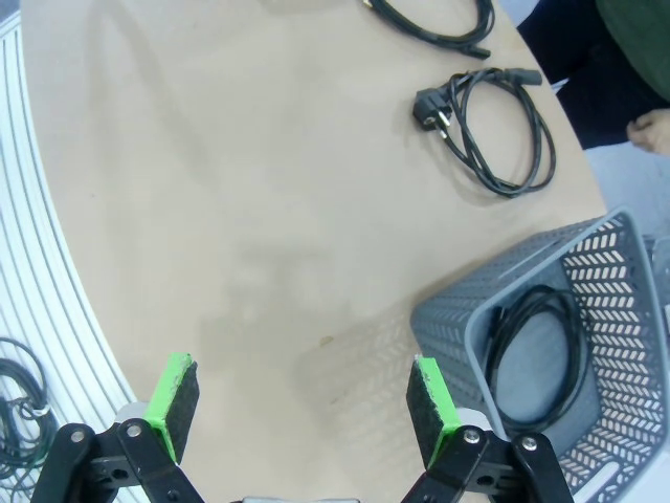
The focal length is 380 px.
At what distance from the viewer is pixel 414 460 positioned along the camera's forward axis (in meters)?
0.357

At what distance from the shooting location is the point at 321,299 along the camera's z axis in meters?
0.348

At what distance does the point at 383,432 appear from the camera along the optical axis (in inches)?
13.86

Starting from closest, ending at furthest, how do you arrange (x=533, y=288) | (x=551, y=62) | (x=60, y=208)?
(x=60, y=208) < (x=533, y=288) < (x=551, y=62)

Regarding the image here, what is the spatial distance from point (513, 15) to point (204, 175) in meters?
1.706

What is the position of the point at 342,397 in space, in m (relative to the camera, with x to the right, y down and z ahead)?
(0.007, 0.131, 0.347)

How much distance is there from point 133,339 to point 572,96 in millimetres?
886

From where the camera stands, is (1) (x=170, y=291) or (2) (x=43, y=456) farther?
(2) (x=43, y=456)

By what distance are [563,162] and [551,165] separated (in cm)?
3.0

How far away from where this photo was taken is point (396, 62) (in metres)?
0.374

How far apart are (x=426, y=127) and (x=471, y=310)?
20.3 cm

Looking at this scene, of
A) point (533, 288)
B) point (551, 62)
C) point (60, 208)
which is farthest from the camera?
point (551, 62)

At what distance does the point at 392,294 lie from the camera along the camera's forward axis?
36.0 cm

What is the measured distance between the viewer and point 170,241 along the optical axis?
0.326 metres

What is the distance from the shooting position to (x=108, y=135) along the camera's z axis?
317mm

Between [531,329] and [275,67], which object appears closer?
[275,67]

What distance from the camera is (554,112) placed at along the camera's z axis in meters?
0.412

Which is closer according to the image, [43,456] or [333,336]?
[333,336]

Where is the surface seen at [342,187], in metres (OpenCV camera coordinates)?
(0.007, -0.069, 0.356)

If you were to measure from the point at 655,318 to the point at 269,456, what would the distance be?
16.20 inches

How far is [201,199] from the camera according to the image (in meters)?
0.332

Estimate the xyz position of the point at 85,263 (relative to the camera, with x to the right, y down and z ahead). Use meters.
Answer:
(-0.238, 0.003, 0.309)

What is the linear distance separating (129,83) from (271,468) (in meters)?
0.413
